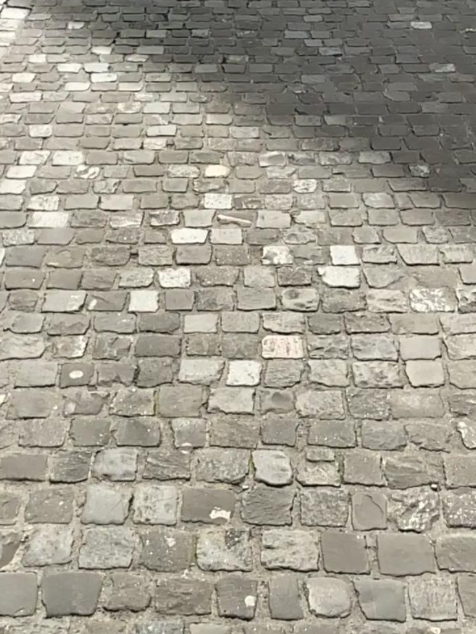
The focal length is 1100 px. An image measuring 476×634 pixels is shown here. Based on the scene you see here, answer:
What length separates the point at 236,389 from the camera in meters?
2.44

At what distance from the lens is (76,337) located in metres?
2.61

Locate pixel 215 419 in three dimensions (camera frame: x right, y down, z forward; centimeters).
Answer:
(-5, 22, 235)

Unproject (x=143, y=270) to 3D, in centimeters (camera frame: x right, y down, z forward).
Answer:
(-25, -12, 286)

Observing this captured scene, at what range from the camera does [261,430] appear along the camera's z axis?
2324 mm

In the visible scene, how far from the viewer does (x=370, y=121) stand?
145 inches

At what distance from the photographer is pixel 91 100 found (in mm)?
3829

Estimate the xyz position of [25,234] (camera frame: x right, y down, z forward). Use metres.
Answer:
(-0.59, -0.23, 3.03)

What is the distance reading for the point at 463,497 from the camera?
2.16 m

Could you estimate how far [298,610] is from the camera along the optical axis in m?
1.92

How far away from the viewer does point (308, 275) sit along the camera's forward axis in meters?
2.85

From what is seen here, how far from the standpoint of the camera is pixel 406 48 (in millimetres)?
4271
